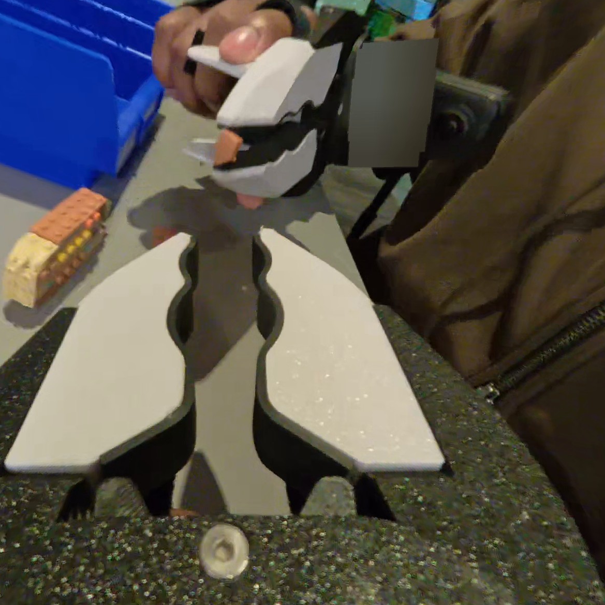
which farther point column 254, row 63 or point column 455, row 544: Point column 254, row 63.
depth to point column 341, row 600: 5.0 cm.
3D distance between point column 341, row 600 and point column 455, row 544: 1.9 cm.
